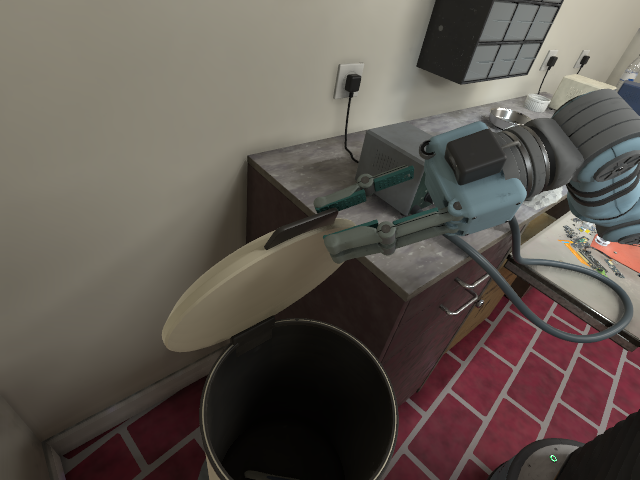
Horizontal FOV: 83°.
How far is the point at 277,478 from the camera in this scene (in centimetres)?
65.8

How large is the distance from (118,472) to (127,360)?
1.095 ft

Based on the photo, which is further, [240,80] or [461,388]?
[461,388]

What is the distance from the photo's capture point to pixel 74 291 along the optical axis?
0.782 metres

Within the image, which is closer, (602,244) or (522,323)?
(602,244)

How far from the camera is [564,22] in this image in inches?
59.00

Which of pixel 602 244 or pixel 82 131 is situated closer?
pixel 82 131

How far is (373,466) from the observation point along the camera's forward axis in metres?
0.488

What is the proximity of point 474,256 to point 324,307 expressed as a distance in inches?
13.03

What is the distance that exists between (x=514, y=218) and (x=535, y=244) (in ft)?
0.997

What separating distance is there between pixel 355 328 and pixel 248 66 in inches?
22.69

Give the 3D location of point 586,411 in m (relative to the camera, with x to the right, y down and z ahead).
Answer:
(1.036, 0.667, 1.407)

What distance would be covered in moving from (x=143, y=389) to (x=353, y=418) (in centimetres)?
81.3

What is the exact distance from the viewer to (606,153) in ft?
0.930

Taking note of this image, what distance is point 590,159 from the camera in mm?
293

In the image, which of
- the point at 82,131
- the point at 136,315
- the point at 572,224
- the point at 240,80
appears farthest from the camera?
the point at 572,224

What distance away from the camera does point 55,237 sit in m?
0.689

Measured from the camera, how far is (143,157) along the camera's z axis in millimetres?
707

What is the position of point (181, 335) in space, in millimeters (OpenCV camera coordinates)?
(-138, 95, 361)

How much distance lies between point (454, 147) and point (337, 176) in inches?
22.47

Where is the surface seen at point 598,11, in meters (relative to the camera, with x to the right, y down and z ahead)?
(1.267, -1.040, 1.647)

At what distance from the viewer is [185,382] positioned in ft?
4.058

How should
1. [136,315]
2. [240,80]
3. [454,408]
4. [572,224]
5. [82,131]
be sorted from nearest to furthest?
[82,131]
[240,80]
[136,315]
[572,224]
[454,408]
